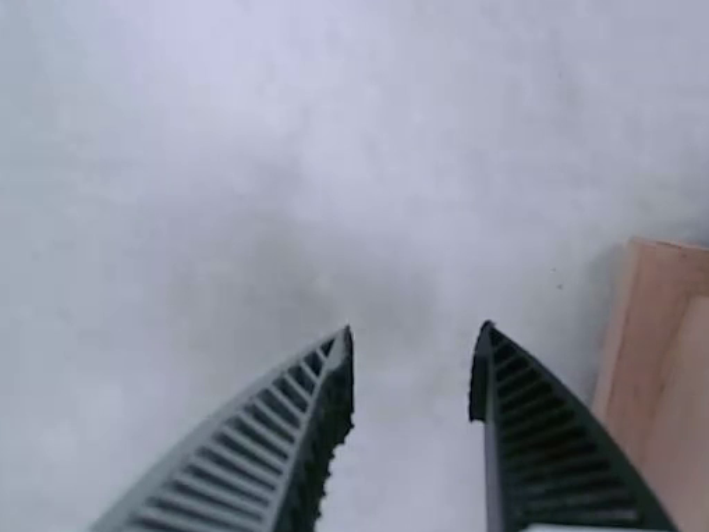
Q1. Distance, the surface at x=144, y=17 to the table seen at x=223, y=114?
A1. 0.027m

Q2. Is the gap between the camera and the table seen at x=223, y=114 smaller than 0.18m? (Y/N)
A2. Y

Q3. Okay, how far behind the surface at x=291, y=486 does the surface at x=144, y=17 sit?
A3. 0.050m

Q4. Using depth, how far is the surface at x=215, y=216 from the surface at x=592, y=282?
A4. 0.084m

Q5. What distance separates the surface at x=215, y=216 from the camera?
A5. 0.141m

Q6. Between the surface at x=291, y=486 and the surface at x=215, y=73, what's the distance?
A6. 0.090m

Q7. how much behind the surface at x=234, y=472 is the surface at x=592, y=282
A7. 0.046m

